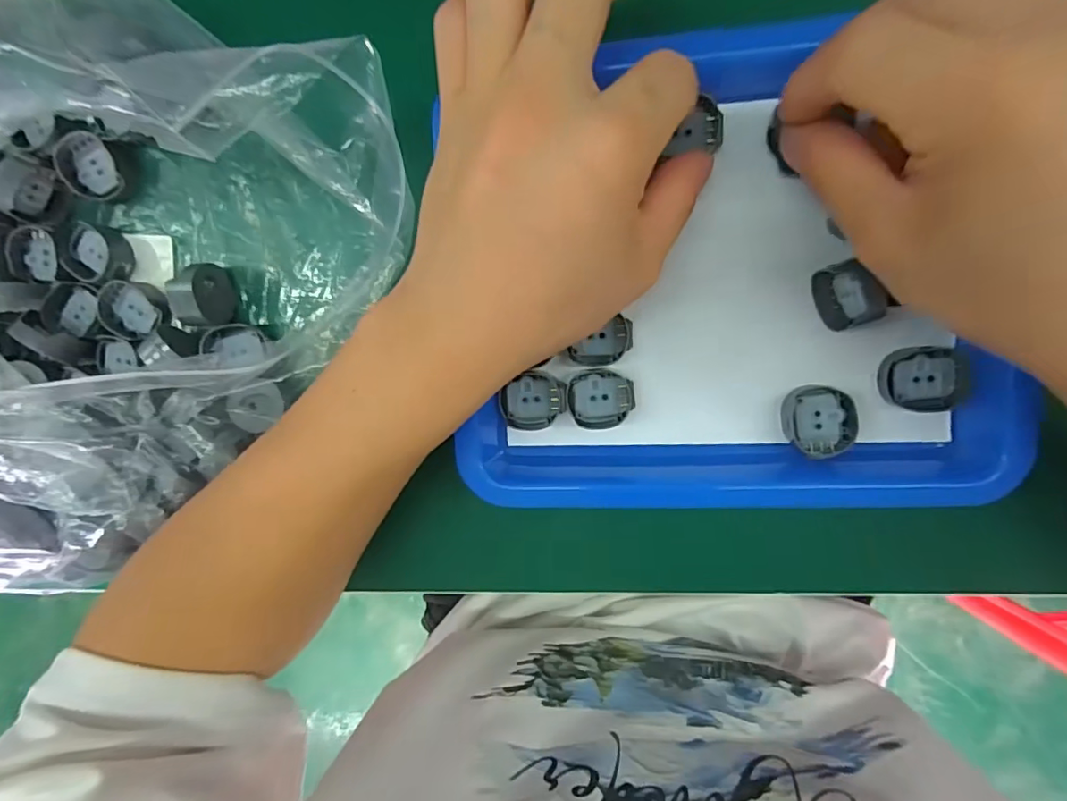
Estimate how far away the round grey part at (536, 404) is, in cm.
23.1
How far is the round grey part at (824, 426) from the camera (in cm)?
22.0
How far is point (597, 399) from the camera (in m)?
0.228
